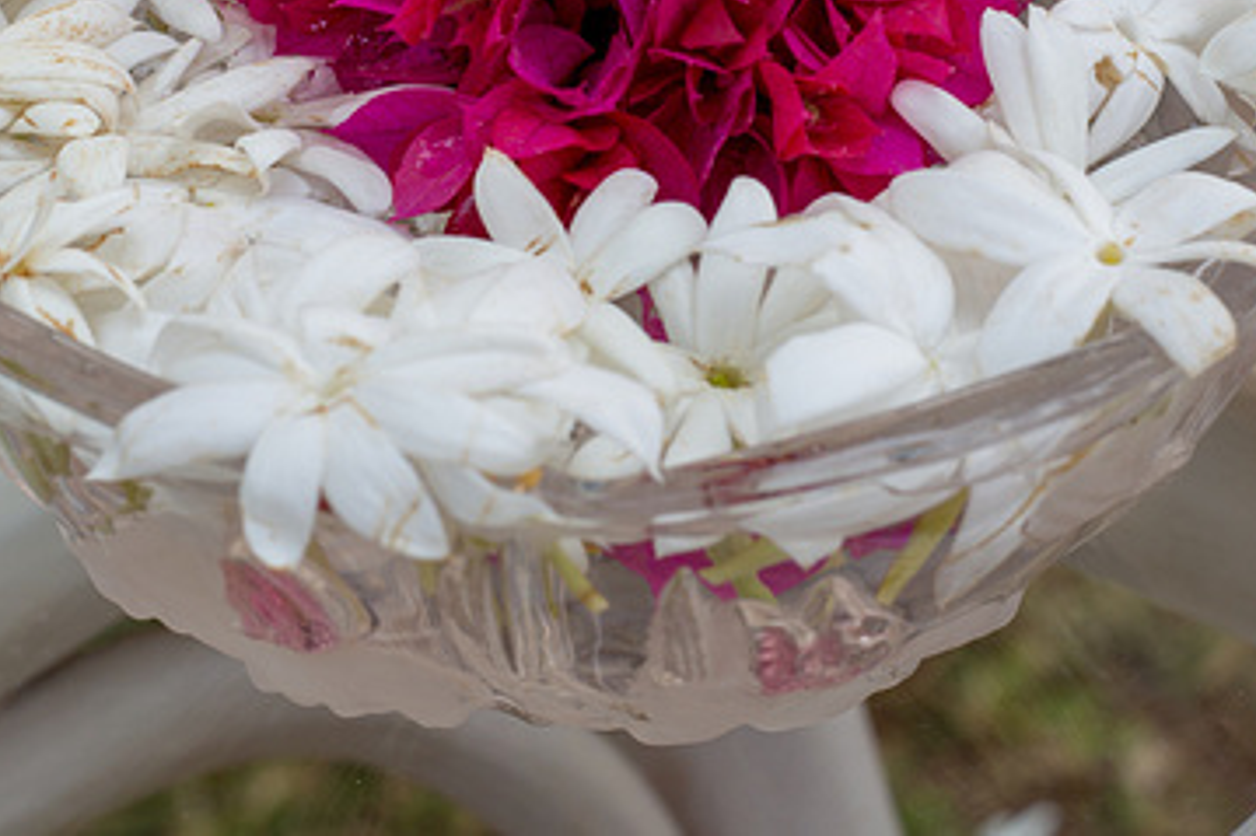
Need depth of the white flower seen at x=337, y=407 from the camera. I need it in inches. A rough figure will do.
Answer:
Approx. 15 in.
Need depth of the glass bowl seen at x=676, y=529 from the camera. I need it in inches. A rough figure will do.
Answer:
Approx. 15 in.
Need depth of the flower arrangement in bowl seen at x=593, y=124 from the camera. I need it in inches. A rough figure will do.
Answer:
Approx. 16 in.
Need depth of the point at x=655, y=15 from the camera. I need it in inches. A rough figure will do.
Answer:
Approx. 16 in.
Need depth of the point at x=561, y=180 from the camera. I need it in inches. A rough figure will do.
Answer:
Approx. 16 in.
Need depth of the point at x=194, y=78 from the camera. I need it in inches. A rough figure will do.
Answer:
Approx. 17 in.
